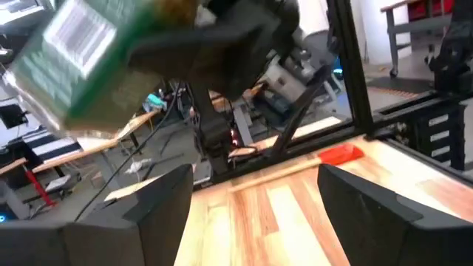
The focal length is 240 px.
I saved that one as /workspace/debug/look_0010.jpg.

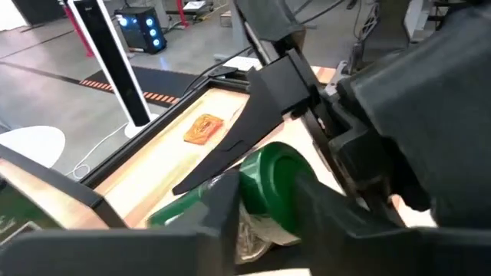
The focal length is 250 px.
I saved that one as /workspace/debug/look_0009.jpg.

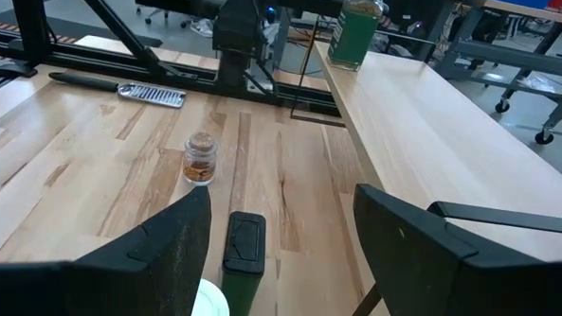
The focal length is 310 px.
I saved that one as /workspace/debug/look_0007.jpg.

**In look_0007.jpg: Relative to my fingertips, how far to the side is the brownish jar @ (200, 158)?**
Roughly 3.1 inches left for the brownish jar @ (200, 158).

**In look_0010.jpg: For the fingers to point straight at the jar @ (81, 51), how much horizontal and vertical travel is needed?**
I'd say 3.0 inches left and 2.1 inches up.

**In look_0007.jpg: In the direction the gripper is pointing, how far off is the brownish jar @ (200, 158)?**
Around 9.9 inches to go.

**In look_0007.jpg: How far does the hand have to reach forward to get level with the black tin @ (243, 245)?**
3.9 inches or so.

